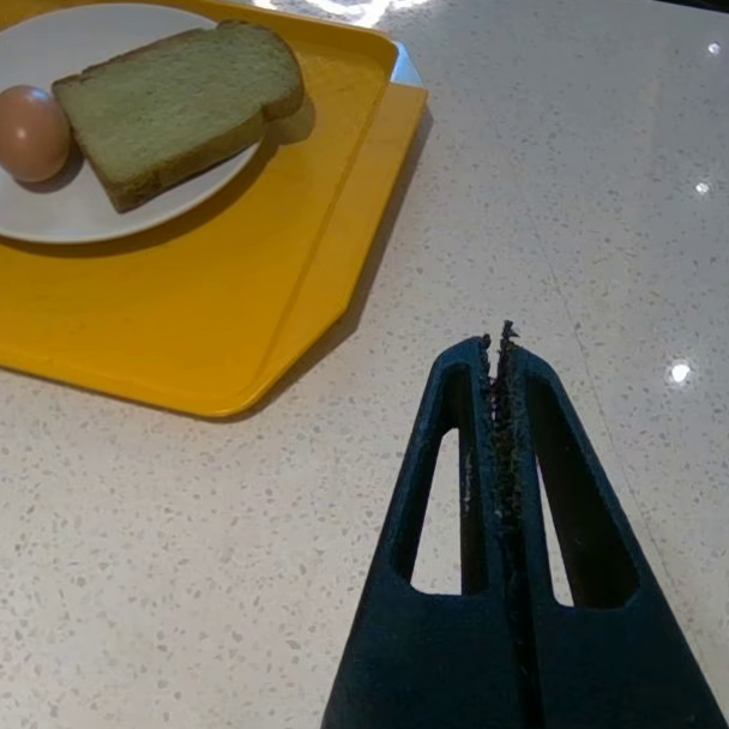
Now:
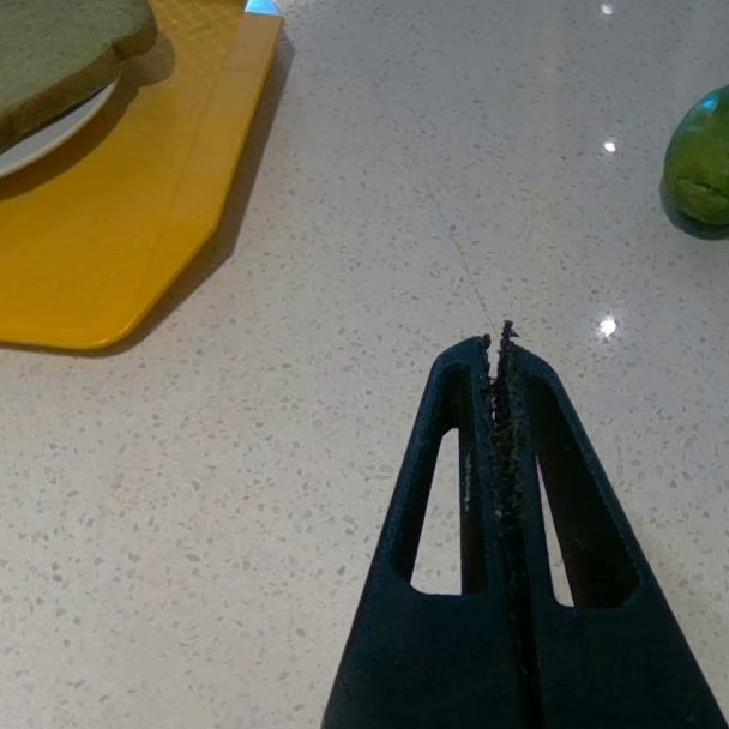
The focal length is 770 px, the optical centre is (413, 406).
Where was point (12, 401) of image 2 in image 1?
[133, 458]
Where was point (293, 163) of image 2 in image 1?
[422, 240]
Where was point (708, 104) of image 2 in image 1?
out of view
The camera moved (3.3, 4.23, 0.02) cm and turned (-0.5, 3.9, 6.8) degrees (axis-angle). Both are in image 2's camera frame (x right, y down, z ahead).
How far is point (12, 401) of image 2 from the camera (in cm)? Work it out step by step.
Same point in image 1: (133, 458)
Lens distortion: small
Without the rotation = (133, 458) rotated by (0.5, -3.9, -6.8) degrees = (80, 489)
Parallax in y = 489 - 401 = 88 px
Pixels from centre = 489 - 406 = 83 px
Depth = (focal length × move down - pixels from centre × move ahead) / parallax = (770 × 4.23 - 83 × 0.02) / 88 = (3257.1 - 1.66) / 88 = 3255.44 / 88 = 37.0 cm
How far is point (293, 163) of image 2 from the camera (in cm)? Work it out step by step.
Same point in image 1: (422, 240)
Lens distortion: small
Without the rotation = (422, 240) rotated by (0.5, -3.9, -6.8) degrees = (349, 236)
Parallax in y = 236 - 163 = 73 px
Pixels from centre = 236 - 406 = -170 px
Depth = (focal length × move down - pixels from centre × move ahead) / parallax = (770 × 4.23 - (-170) × 0.02) / 73 = (3257.1 - (-3.4)) / 73 = 3260.5 / 73 = 44.7 cm
